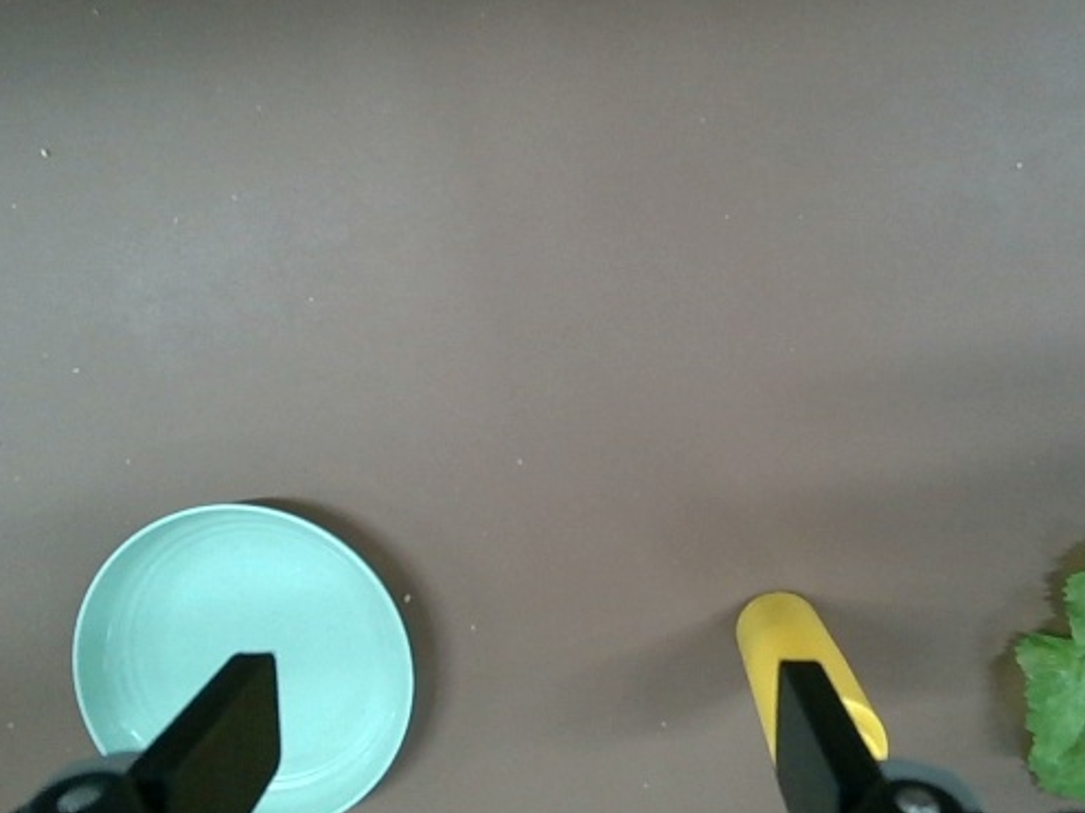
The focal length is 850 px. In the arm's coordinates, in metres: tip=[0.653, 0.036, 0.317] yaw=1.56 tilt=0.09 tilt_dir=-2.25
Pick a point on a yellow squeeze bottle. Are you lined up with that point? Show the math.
Yellow squeeze bottle: pixel (777, 627)
Spot straight below the gripper: (604, 439)
Error right in the picture: about 0.091 m
Error up in the picture: about -0.092 m
Picture right, in the arm's axes = (cos(yaw), sin(yaw)) = (cos(1.56), sin(1.56)) = (0.011, 1.000)
Picture up, in the arm's axes = (-sin(yaw), cos(yaw)) = (-1.000, 0.011)
Move = error right * picture right + error up * picture up = 0.091 * (0.011, 1.000) + (-0.092) * (-1.000, 0.011) = (0.093, 0.090) m
Goal = tip + move = (0.653, 0.036) + (0.093, 0.090) = (0.746, 0.126) m
Distance to move = sqrt(0.093^2 + 0.090^2) = 0.129 m
Lined up (within 0.02 m)? 0.129 >= 0.02, so no
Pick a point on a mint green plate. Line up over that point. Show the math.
Mint green plate: pixel (213, 584)
Spot straight below the gripper: (604, 439)
Error right in the picture: about -0.229 m
Error up in the picture: about -0.084 m
Picture right, in the arm's axes = (cos(yaw), sin(yaw)) = (cos(1.56), sin(1.56)) = (0.011, 1.000)
Picture up, in the arm's axes = (-sin(yaw), cos(yaw)) = (-1.000, 0.011)
Move = error right * picture right + error up * picture up = -0.229 * (0.011, 1.000) + (-0.084) * (-1.000, 0.011) = (0.081, -0.230) m
Goal = tip + move = (0.653, 0.036) + (0.081, -0.230) = (0.734, -0.194) m
Distance to move = sqrt(0.081^2 + (-0.230)^2) = 0.244 m
Already lined up (within 0.02 m)? 0.244 >= 0.02, so no
